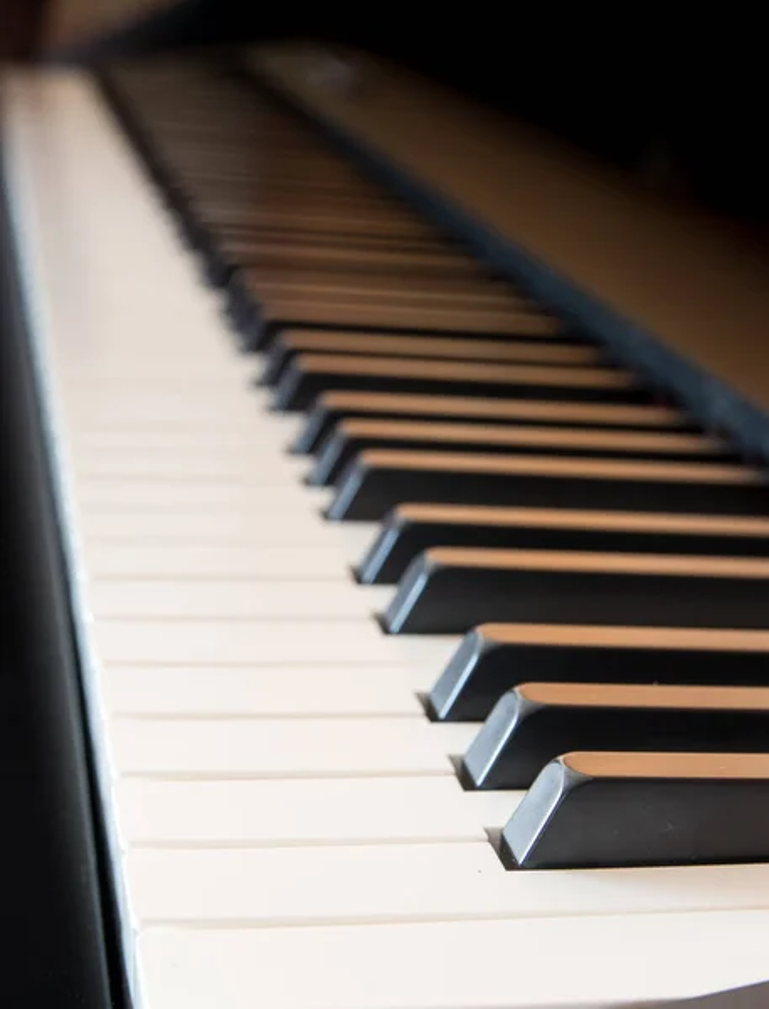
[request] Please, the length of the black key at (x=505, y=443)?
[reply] 8.0 centimeters.
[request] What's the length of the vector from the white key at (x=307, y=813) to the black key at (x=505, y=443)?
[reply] 13.3 centimeters.
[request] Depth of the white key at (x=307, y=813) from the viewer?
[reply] 32.2 centimeters.
